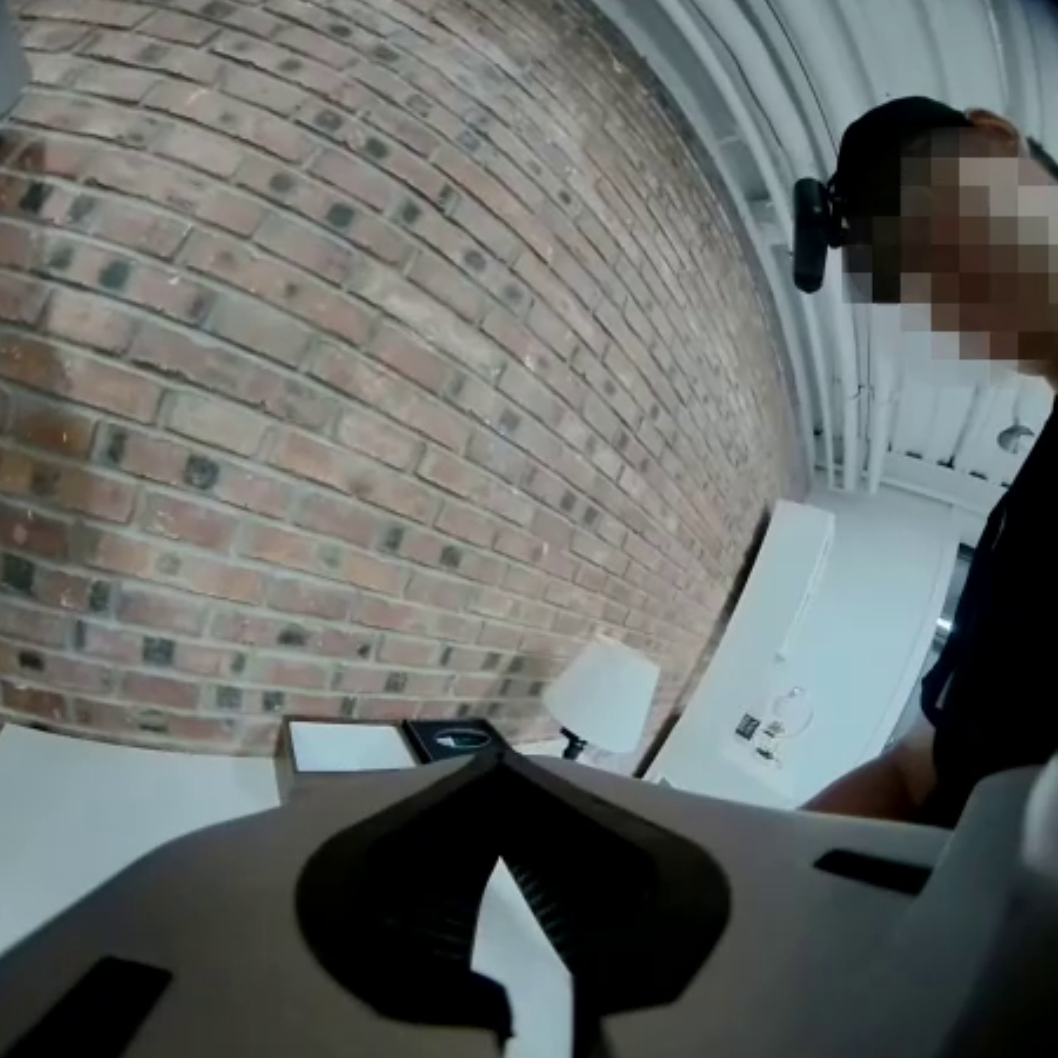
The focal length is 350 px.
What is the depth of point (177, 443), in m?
0.304
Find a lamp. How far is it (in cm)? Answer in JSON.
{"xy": [600, 697], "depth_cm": 62.9}
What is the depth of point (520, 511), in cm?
62.3
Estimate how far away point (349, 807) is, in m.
0.071
